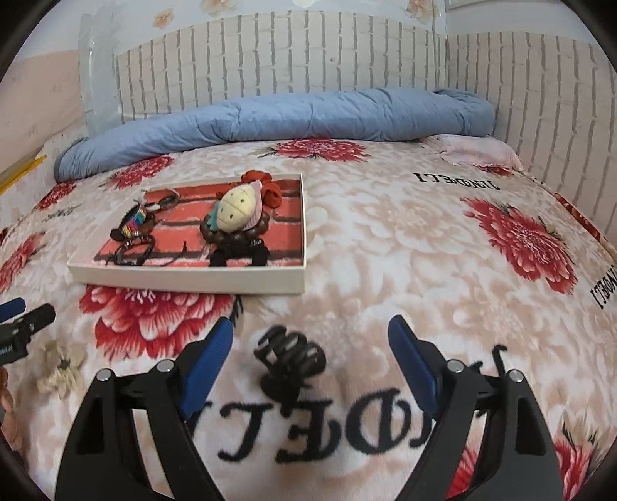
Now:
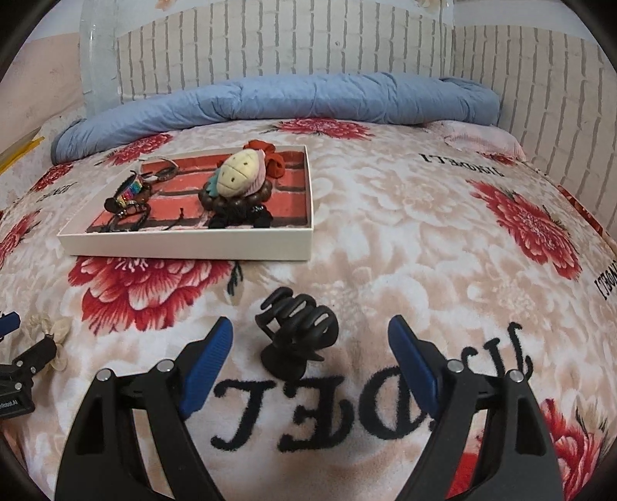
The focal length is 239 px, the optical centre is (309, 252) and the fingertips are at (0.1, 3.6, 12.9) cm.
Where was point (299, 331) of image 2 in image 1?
[293, 362]
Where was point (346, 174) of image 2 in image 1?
[341, 202]
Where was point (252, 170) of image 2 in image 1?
[249, 207]
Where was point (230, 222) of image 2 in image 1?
[231, 256]
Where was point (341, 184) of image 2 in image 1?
[335, 214]
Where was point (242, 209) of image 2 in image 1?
[241, 243]
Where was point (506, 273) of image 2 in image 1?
[495, 295]
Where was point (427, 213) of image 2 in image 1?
[419, 239]
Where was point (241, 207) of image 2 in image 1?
[240, 241]
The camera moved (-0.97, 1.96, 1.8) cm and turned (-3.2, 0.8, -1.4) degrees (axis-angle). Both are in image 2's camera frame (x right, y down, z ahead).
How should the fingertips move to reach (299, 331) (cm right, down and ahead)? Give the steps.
Same point in image 1: (293, 362)
Lens distortion: too large to triangulate
Depth ≈ 11.8 cm
Right of the camera = (x - centre x) · depth / focal length = (299 - 309) · 11.8 / 239 = -0.5 cm
Down from the camera = (y - centre y) · depth / focal length = (331 - 252) · 11.8 / 239 = 3.9 cm
From the fingertips = (right, down, depth) - fingertips = (-0.5, 3.9, 11.8) - (0.1, 3.6, 12.9) = (-0.6, 0.3, -1.1) cm
Would the fingertips close on that exact spot? yes
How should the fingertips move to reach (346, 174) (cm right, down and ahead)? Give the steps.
Same point in image 1: (341, 202)
Lens distortion: too large to triangulate
Depth ≈ 33.8 cm
Right of the camera ≈ 5.6 cm
Down from the camera ≈ -11.6 cm
From the fingertips = (right, down, depth) - fingertips = (5.6, -11.6, 33.8) - (0.1, 3.6, 12.9) = (5.5, -15.2, 20.9) cm
Would the fingertips close on that exact spot? no
